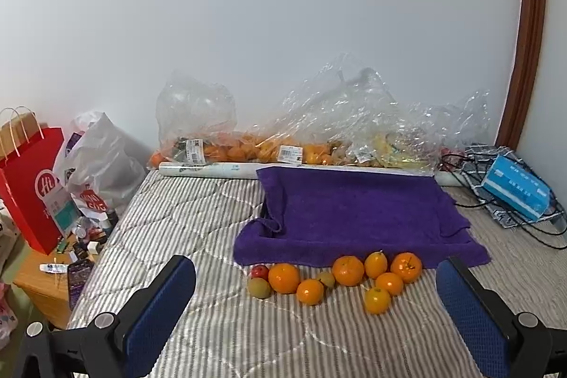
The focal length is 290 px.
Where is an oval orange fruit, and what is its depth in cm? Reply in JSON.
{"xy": [283, 276], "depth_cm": 34.5}
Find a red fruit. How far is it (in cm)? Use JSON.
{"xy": [259, 270], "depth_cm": 36.2}
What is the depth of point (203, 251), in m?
0.40
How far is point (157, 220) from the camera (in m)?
0.45
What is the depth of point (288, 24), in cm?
57.6
